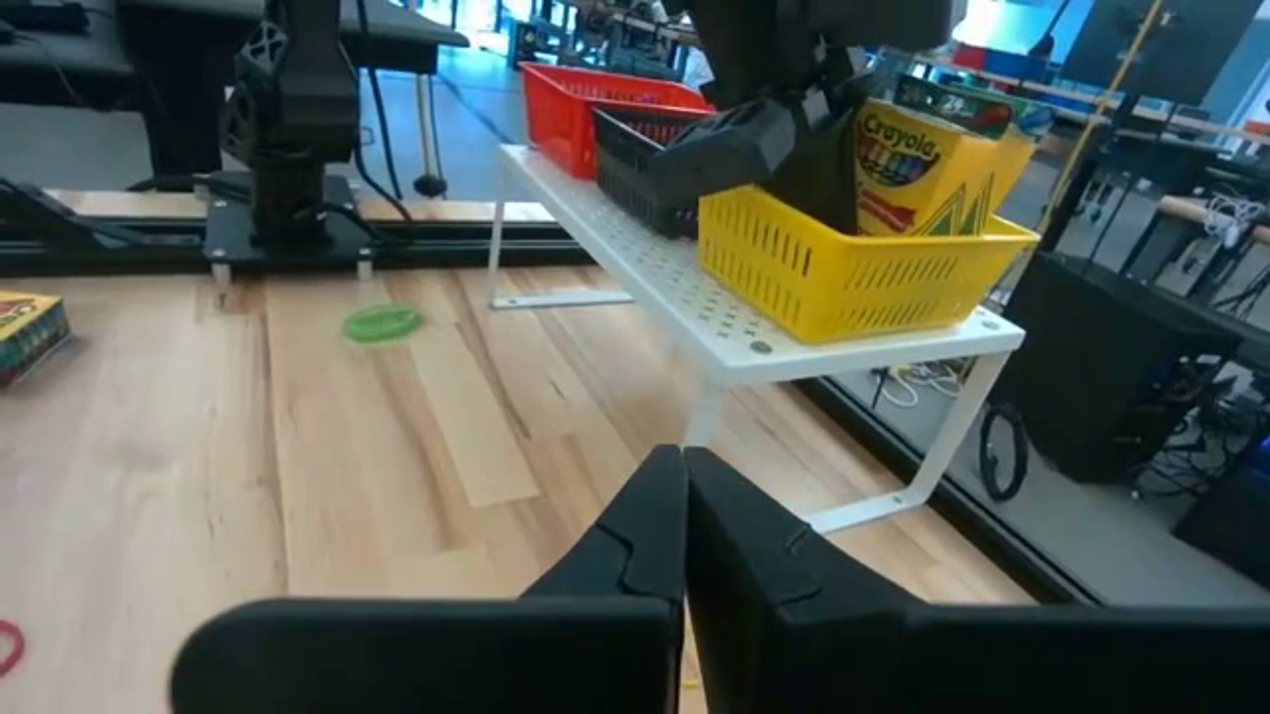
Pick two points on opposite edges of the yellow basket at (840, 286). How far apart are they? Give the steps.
Real size ≈ 15.4 cm
Edge pixels: (699, 254), (987, 290)
Size in pixels = √((987 − 699)² + (290 − 254)²) = 290 px
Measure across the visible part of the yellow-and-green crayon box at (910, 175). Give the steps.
Real size ≈ 7.7 cm
Edge pixels: (855, 164), (1005, 194)
Size in pixels = √((1005 − 855)² + (194 − 164)²) = 153 px
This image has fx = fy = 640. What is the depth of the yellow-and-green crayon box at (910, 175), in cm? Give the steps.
Depth = focal length × real size ÷ size in pixels = 640 × 7.7 ÷ 153 = 32.2 cm
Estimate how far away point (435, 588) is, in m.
0.31
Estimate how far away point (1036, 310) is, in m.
2.19
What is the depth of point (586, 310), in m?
0.59
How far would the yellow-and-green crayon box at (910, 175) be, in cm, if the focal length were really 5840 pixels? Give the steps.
Depth = focal length × real size ÷ size in pixels = 5840 × 7.7 ÷ 153 = 293.9 cm
